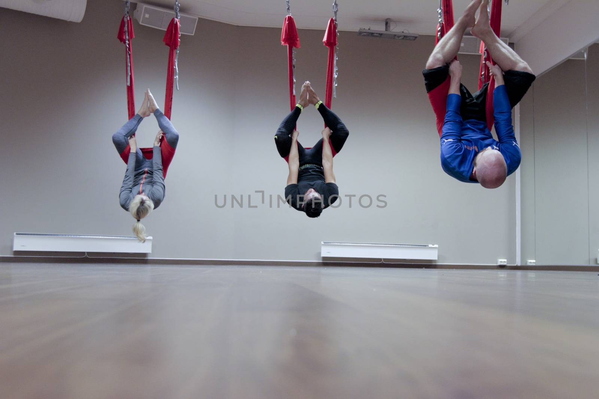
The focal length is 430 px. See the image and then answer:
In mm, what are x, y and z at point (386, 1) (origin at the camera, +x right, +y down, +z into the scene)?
(1125, -2564, 5617)

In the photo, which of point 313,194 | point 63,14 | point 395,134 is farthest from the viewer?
point 395,134

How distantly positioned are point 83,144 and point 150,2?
2.05 meters

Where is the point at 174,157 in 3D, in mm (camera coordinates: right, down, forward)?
(-1648, -554, 5738)

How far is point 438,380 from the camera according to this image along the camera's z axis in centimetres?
43

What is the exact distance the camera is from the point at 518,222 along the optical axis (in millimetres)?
6246

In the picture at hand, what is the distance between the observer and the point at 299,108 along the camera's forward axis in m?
3.47

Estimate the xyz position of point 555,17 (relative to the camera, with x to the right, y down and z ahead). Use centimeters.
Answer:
(334, -238, 567)

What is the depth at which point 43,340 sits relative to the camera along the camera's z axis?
62cm

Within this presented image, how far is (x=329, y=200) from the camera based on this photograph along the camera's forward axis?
126 inches

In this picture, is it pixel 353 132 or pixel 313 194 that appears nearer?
pixel 313 194

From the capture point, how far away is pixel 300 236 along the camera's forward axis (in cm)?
594

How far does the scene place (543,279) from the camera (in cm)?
306

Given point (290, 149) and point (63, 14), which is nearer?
point (290, 149)

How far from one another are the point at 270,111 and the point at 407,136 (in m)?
2.00

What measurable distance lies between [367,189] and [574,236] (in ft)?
8.49

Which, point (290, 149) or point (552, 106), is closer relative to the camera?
point (290, 149)

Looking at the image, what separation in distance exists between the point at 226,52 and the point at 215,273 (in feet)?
13.3

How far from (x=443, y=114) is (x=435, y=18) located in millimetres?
3922

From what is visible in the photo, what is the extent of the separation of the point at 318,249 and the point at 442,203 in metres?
1.89

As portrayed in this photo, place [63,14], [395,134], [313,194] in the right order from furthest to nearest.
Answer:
[395,134] → [63,14] → [313,194]

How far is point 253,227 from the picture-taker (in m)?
5.93

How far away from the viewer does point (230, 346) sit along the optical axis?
1.96ft
